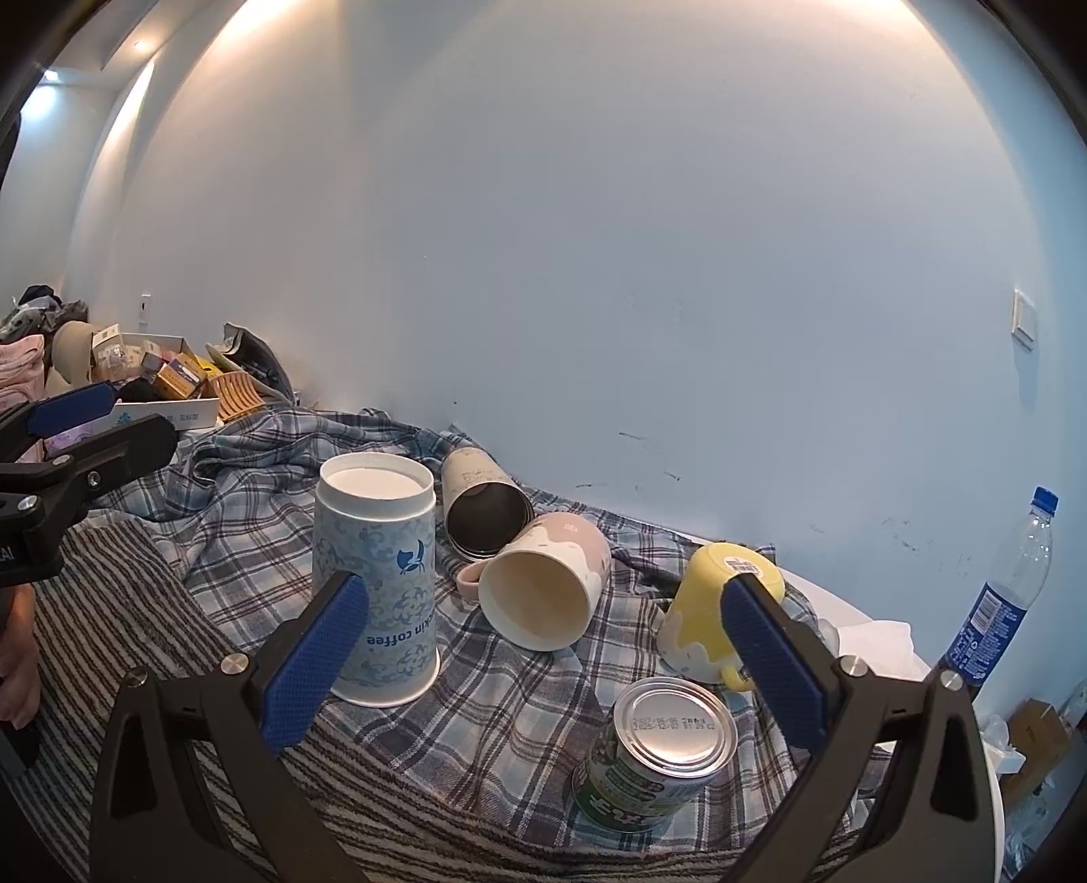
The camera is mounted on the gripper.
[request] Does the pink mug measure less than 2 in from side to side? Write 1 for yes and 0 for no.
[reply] 0
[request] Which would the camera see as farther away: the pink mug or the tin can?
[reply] Between the pink mug and the tin can, the object deeper in the scene is the pink mug.
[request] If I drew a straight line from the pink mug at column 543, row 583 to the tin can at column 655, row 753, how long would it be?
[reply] As the crow flies, the pink mug to the tin can is 5.8 in.
